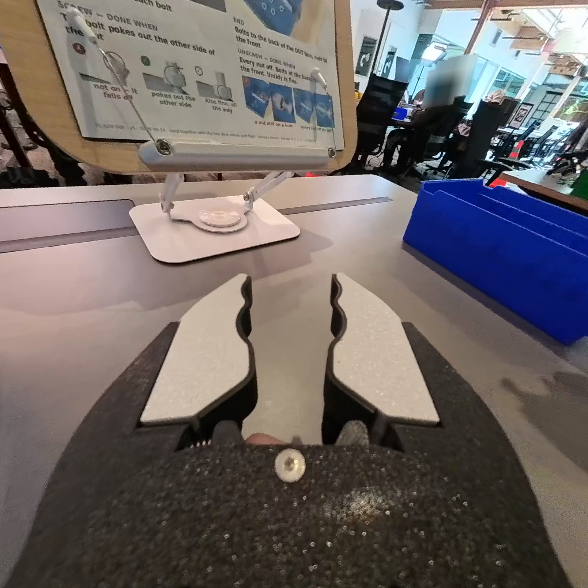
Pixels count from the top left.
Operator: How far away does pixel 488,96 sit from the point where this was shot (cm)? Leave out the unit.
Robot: 334.4
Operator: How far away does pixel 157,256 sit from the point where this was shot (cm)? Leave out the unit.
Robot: 30.0
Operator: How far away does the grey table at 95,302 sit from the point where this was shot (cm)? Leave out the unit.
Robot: 23.9
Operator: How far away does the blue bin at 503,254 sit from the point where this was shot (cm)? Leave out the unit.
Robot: 32.8
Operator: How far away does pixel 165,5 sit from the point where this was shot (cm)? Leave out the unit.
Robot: 20.0
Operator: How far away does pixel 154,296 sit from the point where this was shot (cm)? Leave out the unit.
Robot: 25.8
